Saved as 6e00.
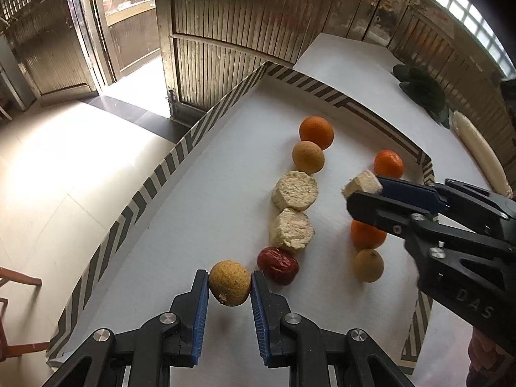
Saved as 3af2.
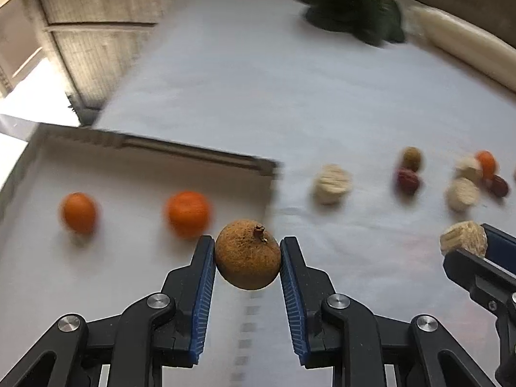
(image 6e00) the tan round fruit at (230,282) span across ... 2.2 cm
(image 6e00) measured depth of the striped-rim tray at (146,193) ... 12.7 cm
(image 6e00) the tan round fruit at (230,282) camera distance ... 10.8 cm
